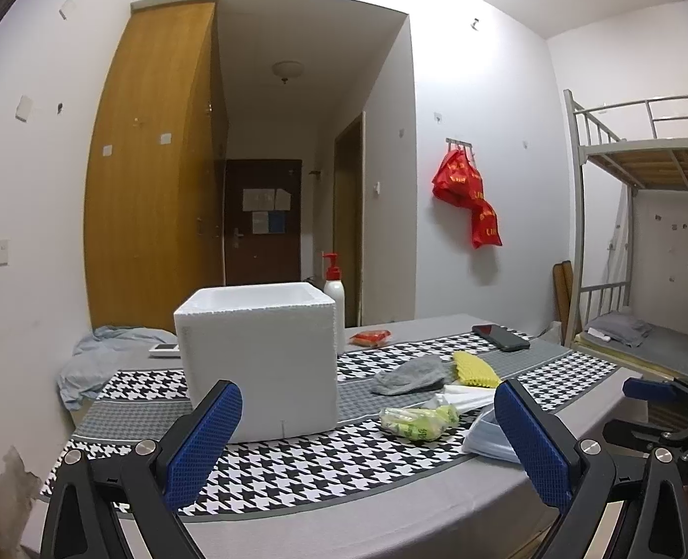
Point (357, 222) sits 2.77 meters from the camera.
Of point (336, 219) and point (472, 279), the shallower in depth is point (472, 279).
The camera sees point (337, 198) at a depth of 3.06 meters.
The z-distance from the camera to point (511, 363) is 0.51 meters.
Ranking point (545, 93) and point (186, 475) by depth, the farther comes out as point (545, 93).
